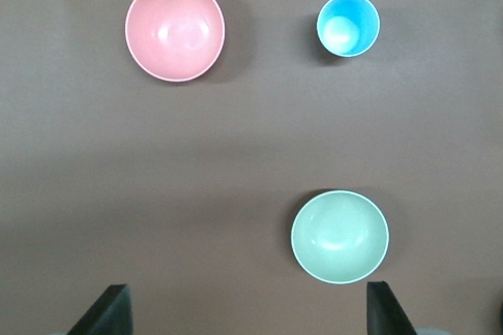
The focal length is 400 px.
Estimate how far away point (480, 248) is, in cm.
59.3
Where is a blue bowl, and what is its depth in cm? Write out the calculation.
Position in the image: (349, 21)
Endpoints: (317, 25), (379, 25)
Size in the image = 379 − 317 = 62 px
Physical size ≈ 8.2 cm
Distance from the camera = focal length × physical size ÷ size in the image = 400 × 8.2 ÷ 62 = 52.9 cm
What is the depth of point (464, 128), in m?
0.573
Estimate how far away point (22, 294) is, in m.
0.636
